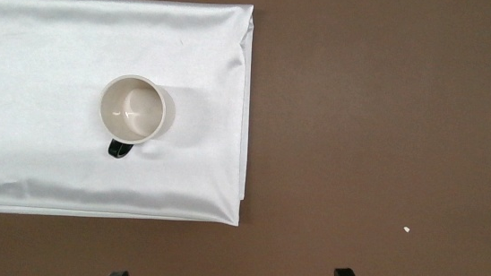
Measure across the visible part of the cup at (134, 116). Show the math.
True size: about 10.8 cm
Edge pixels: (113, 80), (148, 139)
Size in pixels = sqrt((148 - 113)^2 + (139 - 80)^2) = 69 px
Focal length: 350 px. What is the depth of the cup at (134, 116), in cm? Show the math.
Distance = focal length * true size / size in pixels = 350 * 10.8 / 69 = 54.8 cm
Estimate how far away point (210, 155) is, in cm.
55.9
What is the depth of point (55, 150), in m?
0.556
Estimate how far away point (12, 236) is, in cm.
57.4
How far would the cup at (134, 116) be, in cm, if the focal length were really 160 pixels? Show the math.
Distance = focal length * true size / size in pixels = 160 * 10.8 / 69 = 25.0 cm
